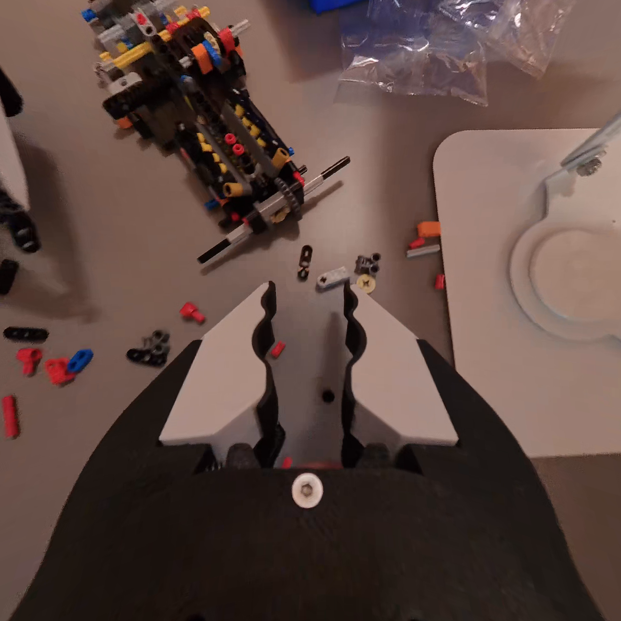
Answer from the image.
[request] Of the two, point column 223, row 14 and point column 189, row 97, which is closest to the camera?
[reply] point column 189, row 97
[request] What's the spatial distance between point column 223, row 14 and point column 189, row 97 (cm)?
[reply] 10.9 cm
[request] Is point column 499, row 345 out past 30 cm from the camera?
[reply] no
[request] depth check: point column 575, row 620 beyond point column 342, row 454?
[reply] no
